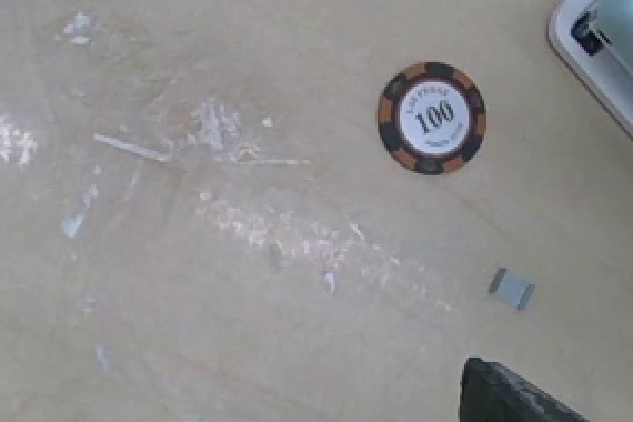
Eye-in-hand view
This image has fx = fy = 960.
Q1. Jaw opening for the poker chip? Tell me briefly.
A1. I'd estimate 4.0 cm.

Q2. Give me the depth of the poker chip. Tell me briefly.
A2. The poker chip sits about 33.7 cm away.

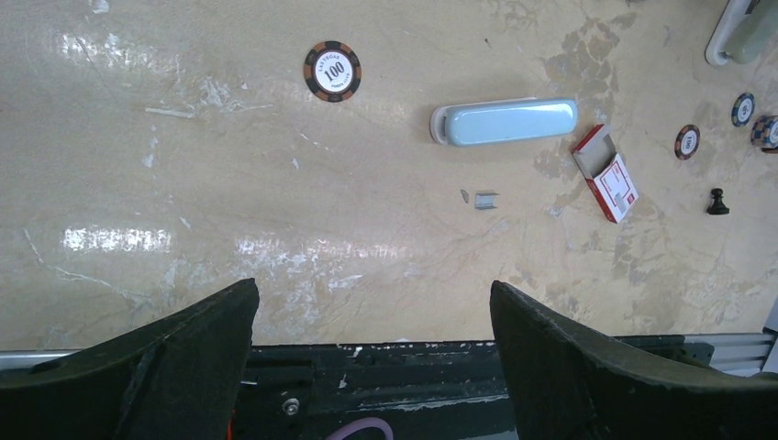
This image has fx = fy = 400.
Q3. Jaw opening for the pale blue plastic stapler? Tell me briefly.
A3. I'd estimate 2.9 cm.

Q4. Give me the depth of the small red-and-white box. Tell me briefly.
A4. The small red-and-white box sits about 39.0 cm away.

